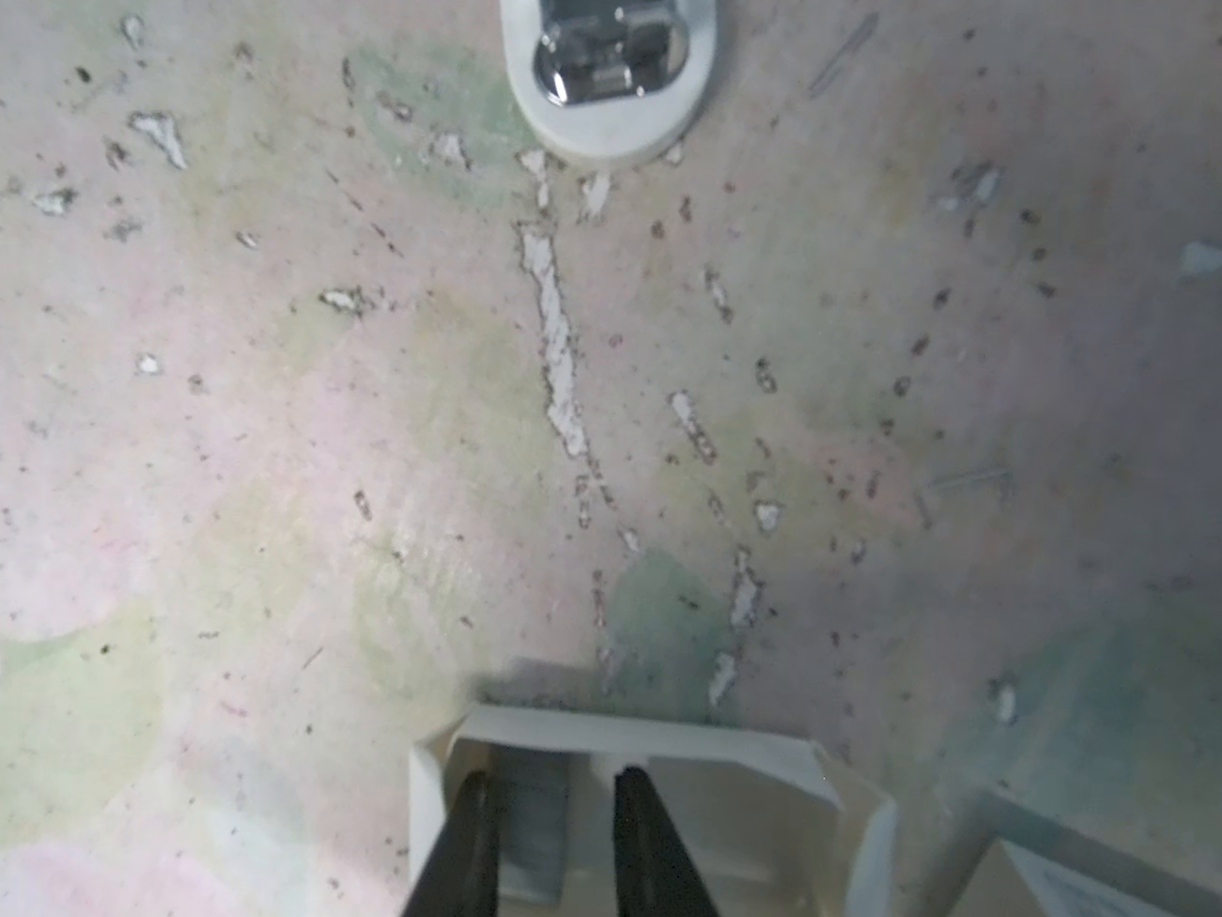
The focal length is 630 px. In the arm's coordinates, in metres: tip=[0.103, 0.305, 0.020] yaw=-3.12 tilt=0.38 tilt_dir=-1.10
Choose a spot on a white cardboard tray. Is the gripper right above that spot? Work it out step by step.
White cardboard tray: pixel (704, 735)
Where the gripper would land: (541, 801)
Offset right in the picture ≈ 0.024 m
Offset up in the picture ≈ 0.008 m
Picture right, in the arm's axes = (cos(yaw), sin(yaw)) = (cos(-3.12), sin(-3.12)) = (-1.000, -0.022)
Picture up, in the arm's axes = (-sin(yaw), cos(yaw)) = (0.022, -1.000)
Move = offset right × picture right + offset up × picture up = 0.024 × (-1.000, -0.022) + 0.008 × (0.022, -1.000) = (-0.024, -0.009) m
New position = tip + move = (0.103, 0.305) + (-0.024, -0.009) = (0.079, 0.296) m
Length of the move = √((-0.024)² + (-0.009)²) = 0.026 m
Lined up (within 0.02 m)? 0.026 ≥ 0.02, so no
